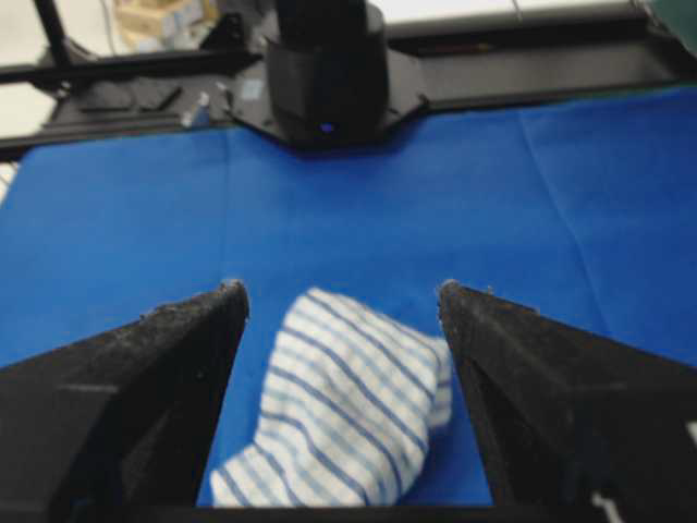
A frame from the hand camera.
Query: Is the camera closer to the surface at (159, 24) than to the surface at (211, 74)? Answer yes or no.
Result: no
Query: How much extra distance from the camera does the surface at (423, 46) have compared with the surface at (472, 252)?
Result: 0.280m
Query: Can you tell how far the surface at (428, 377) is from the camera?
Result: 0.421m
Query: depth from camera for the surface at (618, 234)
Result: 0.563m
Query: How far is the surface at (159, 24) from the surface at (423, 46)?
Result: 1.966m
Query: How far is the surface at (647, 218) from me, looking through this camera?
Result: 0.575m
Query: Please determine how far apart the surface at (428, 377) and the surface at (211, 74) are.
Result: 0.542m
